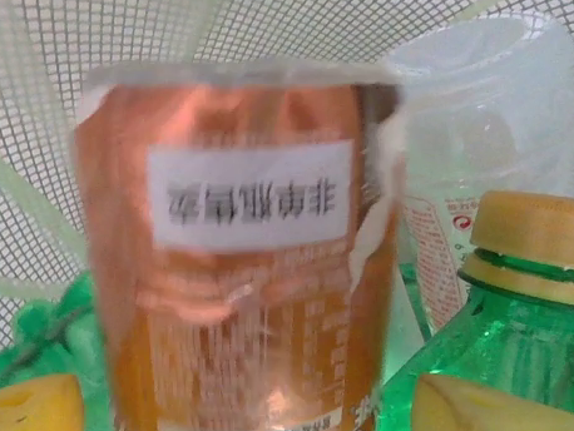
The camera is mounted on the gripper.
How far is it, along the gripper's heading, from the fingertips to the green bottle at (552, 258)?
10 millimetres
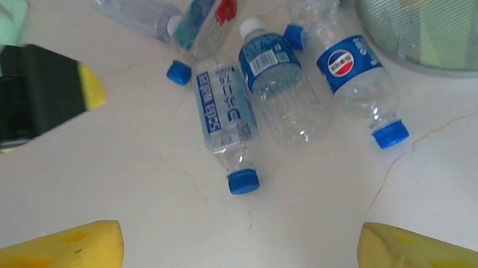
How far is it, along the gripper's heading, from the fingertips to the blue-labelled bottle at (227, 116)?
254 millimetres
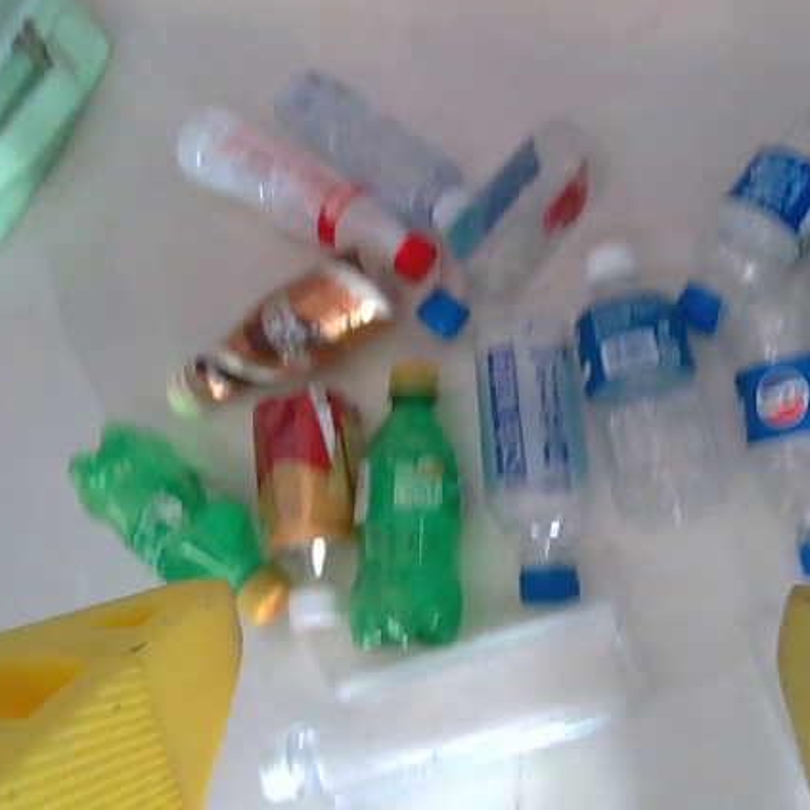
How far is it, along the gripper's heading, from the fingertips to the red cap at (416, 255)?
406 millimetres
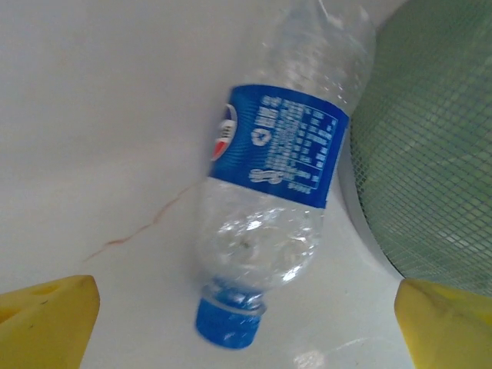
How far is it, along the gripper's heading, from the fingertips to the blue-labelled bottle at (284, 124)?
49 millimetres
